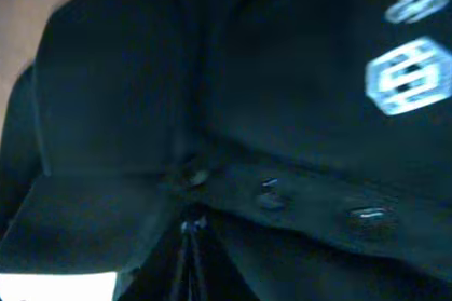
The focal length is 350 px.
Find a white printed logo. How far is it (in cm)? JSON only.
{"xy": [410, 74], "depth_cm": 13.4}
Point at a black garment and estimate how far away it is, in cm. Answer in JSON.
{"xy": [189, 103], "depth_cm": 19.2}
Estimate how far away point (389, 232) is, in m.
0.151
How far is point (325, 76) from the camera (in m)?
0.155
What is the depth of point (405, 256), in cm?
14.9
